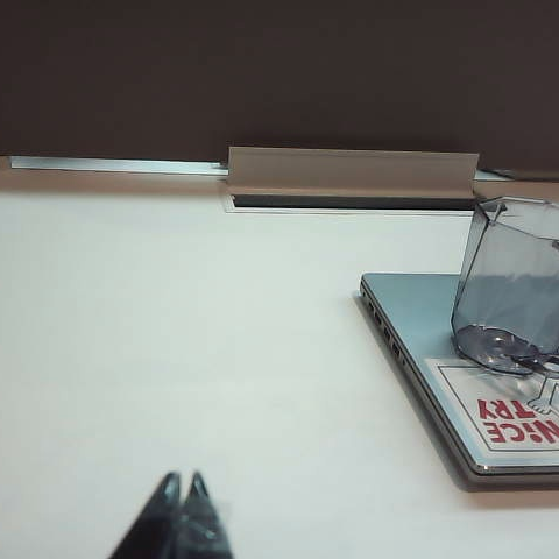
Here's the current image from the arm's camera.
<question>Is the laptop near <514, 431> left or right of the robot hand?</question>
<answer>I'd say right.</answer>
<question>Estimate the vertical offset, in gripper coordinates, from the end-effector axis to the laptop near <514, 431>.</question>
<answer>It's 6.1 in down.</answer>
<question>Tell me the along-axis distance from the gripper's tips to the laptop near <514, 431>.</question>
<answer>Around 6.8 in forward.</answer>
